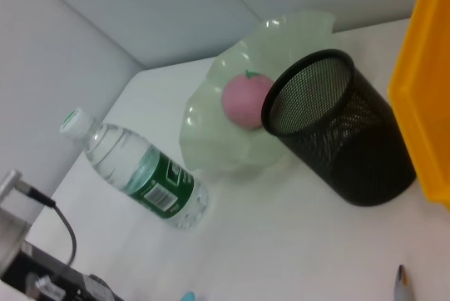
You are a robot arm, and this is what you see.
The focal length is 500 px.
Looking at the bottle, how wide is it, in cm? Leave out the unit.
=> 5.8
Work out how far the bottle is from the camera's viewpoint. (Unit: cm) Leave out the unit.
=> 51.4
